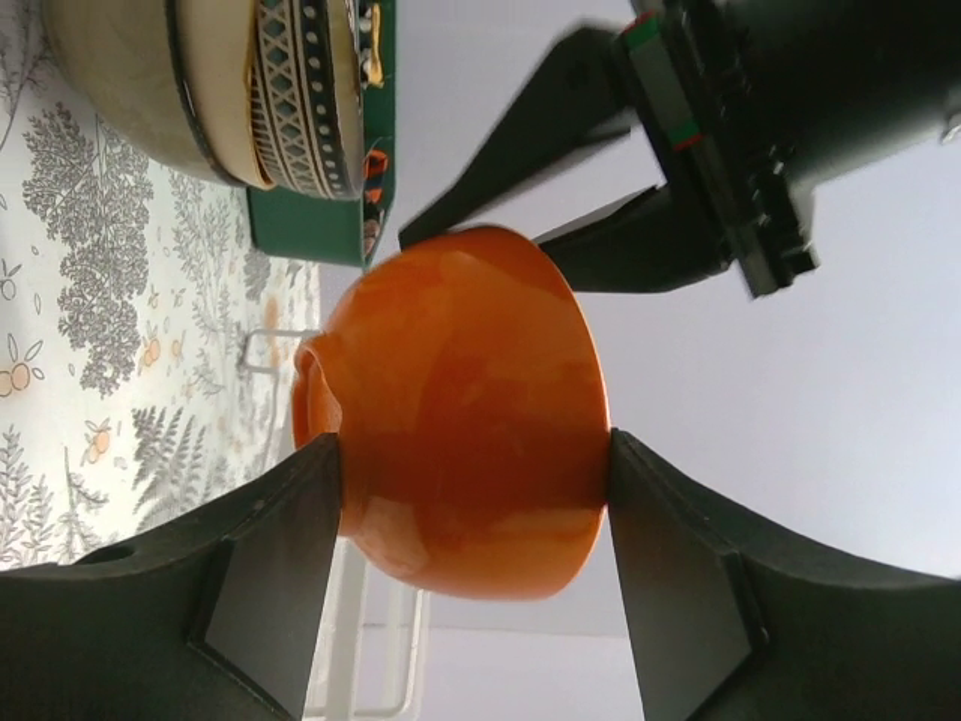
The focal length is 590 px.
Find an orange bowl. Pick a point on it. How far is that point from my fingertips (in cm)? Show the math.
Where the fingertips would meet: pixel (475, 443), depth ~ 14.9 cm
Orange bowl: pixel (452, 368), depth ~ 13.0 cm
Ahead = object depth - fingertip depth = 13.0 - 14.9 = -1.9 cm
Right of the fingertips ~ -0.5 cm
Down from the fingertips ~ -1.9 cm
Distance = sqrt(ahead**2 + right**2 + down**2) = sqrt((-1.9)**2 + (-0.5)**2 + (-1.9)**2) = 2.7 cm
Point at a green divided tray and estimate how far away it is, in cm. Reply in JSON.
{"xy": [292, 226], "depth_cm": 42.9}
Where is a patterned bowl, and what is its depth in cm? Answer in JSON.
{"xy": [308, 96], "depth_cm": 19.9}
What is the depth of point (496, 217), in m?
0.687
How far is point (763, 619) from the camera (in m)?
0.063
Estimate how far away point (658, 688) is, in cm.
10.1
